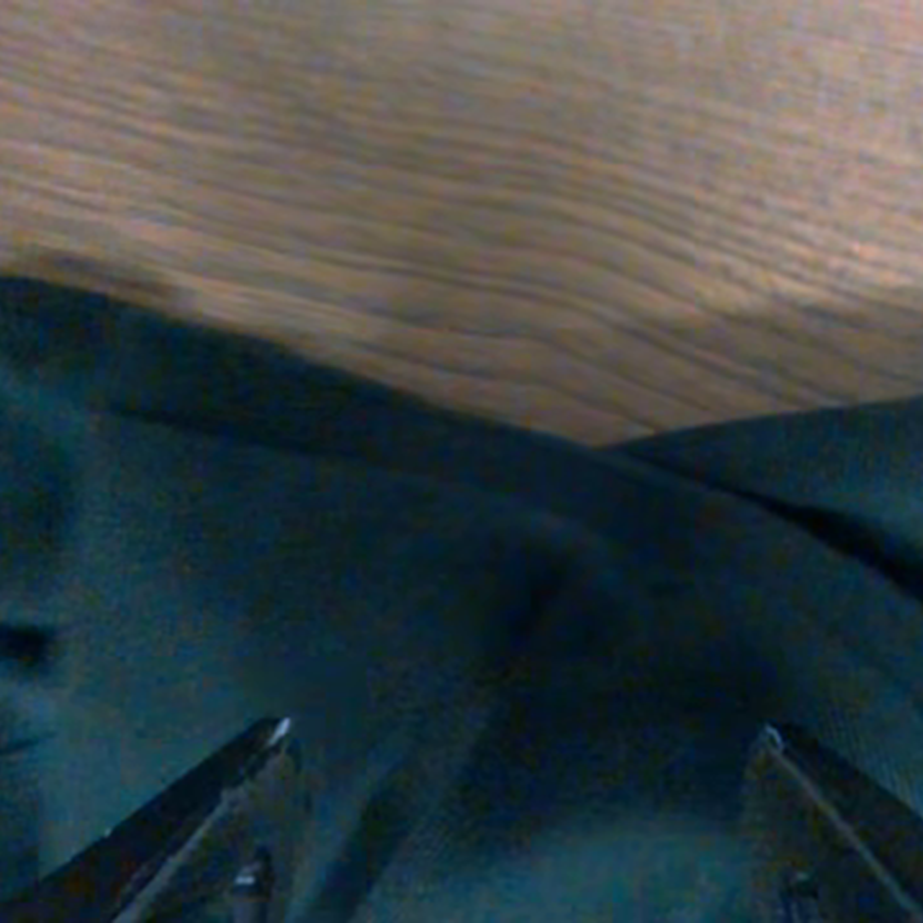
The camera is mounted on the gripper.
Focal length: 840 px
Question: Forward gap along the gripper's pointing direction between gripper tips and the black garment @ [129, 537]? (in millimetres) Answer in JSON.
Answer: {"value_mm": 58}

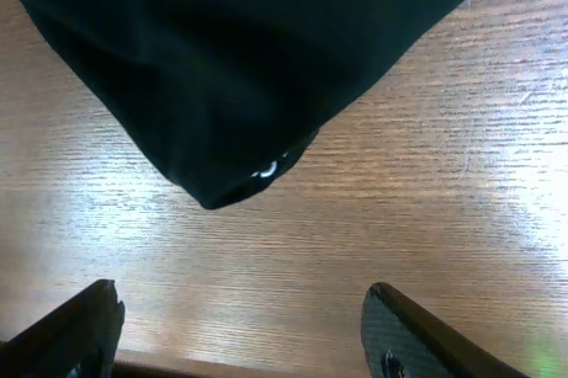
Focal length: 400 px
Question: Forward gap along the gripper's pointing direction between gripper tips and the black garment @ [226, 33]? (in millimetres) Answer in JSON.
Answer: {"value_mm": 48}

